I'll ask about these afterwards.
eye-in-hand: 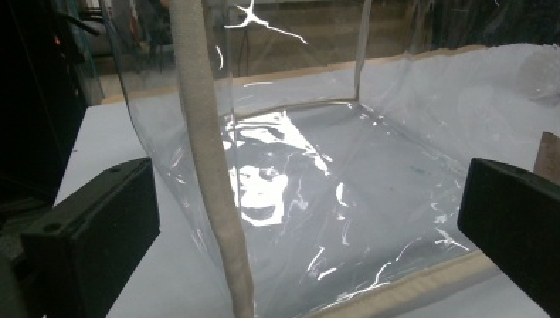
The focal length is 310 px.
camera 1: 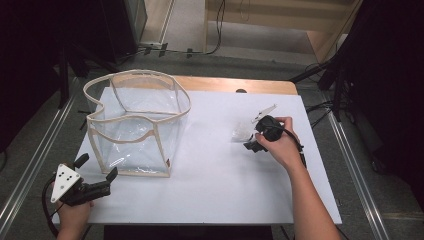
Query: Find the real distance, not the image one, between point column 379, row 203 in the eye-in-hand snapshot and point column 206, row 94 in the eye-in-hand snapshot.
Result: Just about 162 mm.
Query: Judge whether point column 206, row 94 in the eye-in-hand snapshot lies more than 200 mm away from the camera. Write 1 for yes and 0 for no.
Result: 0
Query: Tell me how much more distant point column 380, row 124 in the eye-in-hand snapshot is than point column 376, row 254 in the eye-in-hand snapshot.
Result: I'd say 149 mm.
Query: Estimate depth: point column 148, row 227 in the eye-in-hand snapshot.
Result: The camera is 83 mm from point column 148, row 227 in the eye-in-hand snapshot.
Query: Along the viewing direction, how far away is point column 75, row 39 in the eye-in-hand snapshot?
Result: Estimated at 1346 mm.
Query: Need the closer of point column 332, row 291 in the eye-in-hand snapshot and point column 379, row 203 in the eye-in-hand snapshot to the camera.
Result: Should be point column 332, row 291 in the eye-in-hand snapshot.
